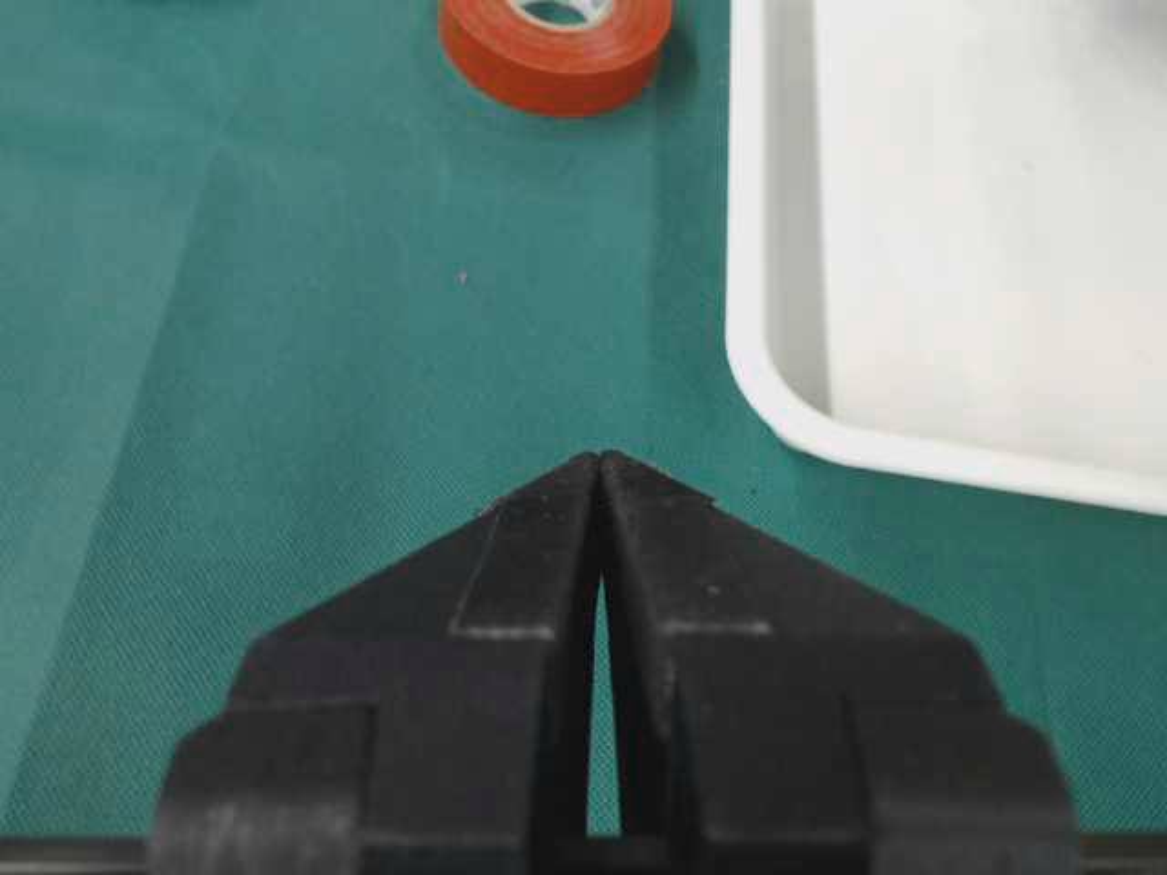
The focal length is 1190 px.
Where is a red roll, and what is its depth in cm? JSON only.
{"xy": [547, 57], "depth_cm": 34.6}
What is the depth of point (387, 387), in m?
0.308
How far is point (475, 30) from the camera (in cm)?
34.4
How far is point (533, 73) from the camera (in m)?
0.345
